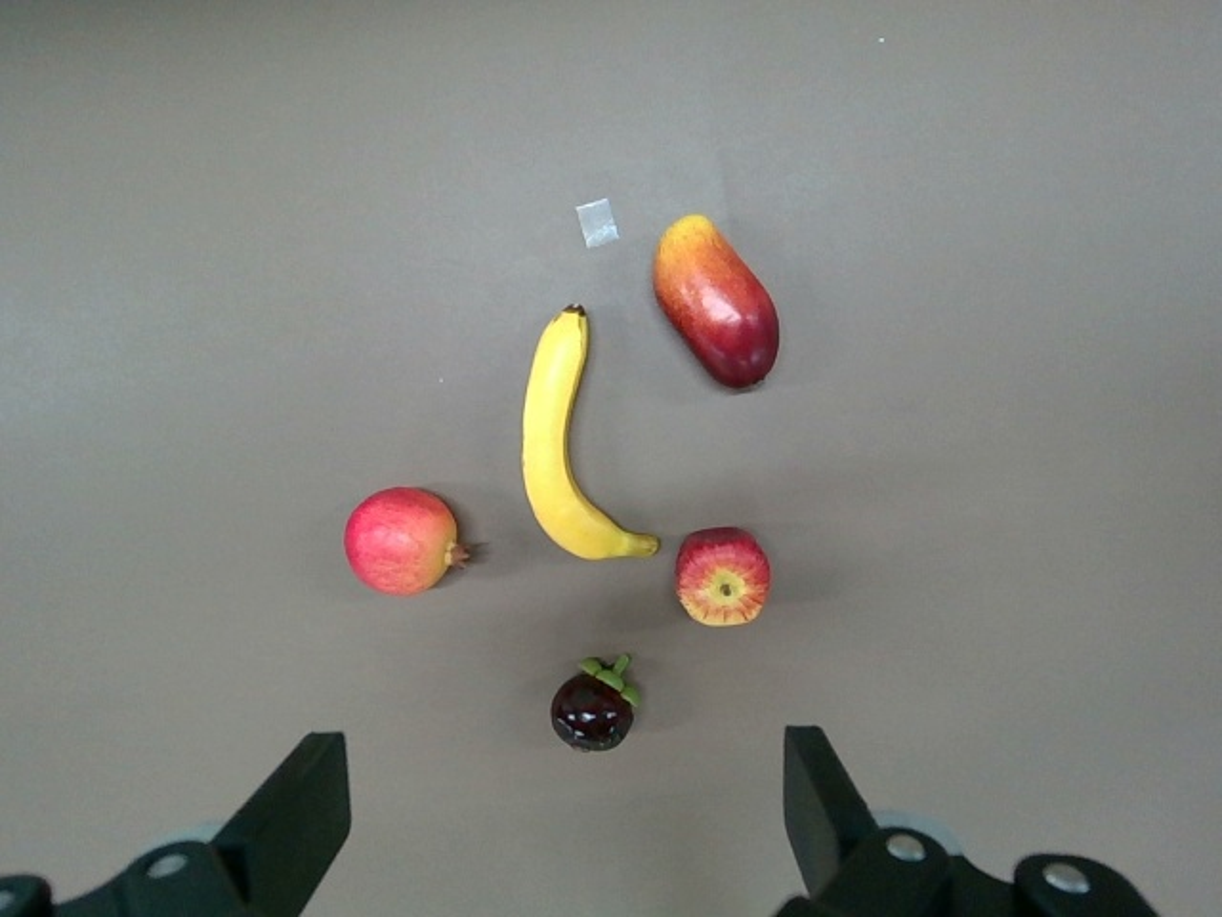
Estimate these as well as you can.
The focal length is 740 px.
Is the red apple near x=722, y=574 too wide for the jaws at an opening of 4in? No.
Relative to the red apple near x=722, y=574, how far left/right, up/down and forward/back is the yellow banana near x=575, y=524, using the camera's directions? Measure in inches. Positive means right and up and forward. [-4.0, +1.2, +1.1]
